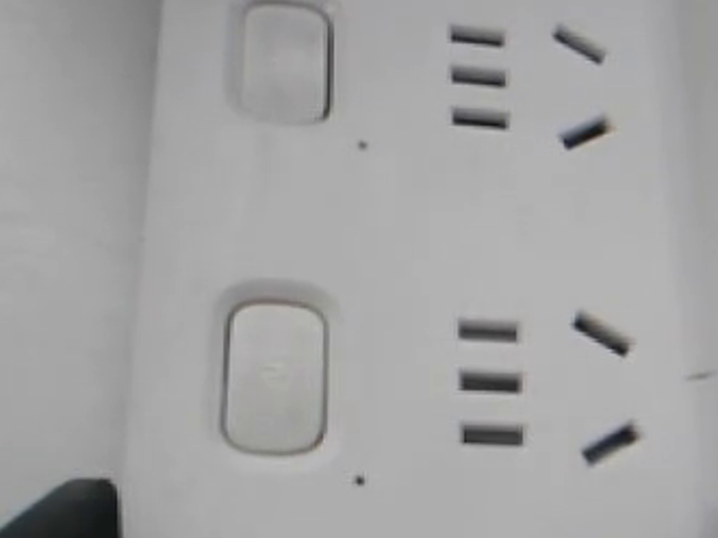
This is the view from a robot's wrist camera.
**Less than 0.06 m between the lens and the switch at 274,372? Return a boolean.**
False

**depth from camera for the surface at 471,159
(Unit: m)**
0.118 m

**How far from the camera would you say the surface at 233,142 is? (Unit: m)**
0.117 m

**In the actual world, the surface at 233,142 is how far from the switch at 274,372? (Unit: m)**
0.026 m

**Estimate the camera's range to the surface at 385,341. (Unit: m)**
0.109 m

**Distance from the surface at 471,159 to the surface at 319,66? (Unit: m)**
0.020 m

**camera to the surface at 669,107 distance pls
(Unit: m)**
0.125 m

